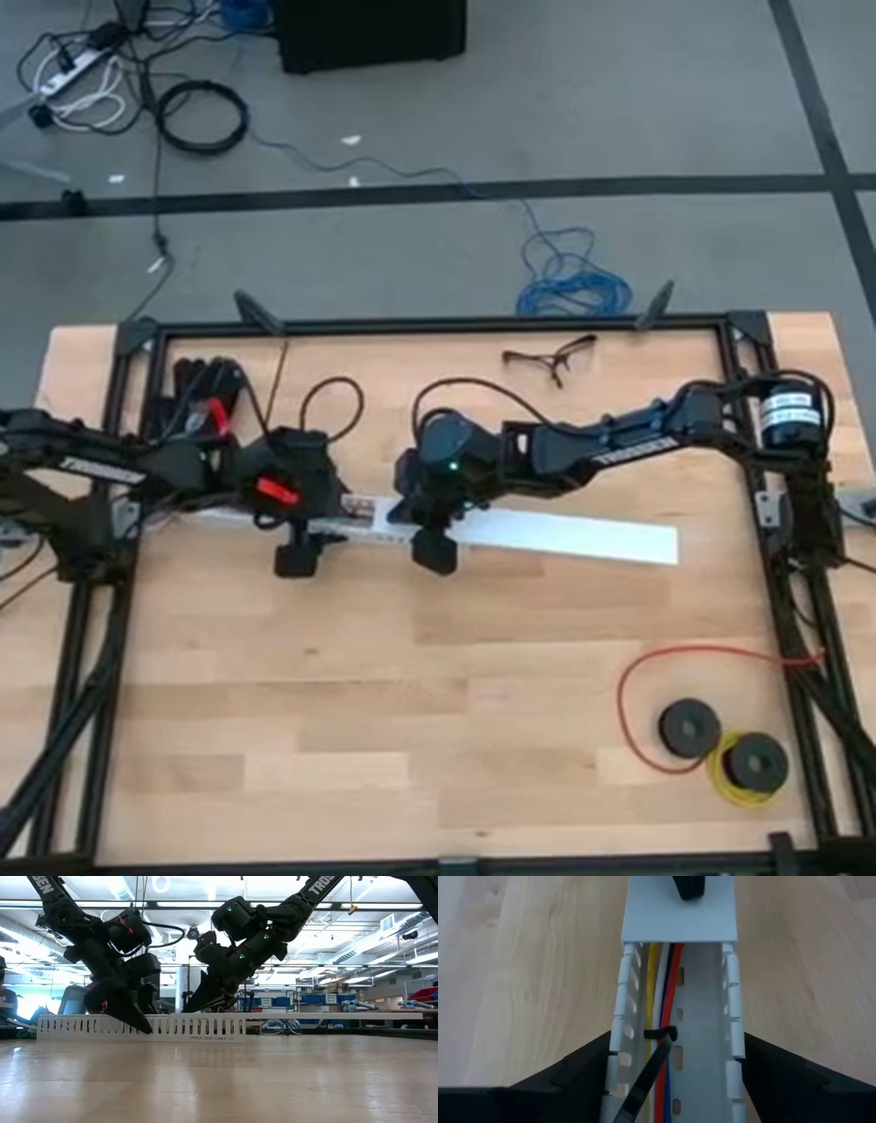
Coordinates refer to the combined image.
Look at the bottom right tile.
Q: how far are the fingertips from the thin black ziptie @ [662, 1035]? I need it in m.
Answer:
0.009 meters from the fingertips.
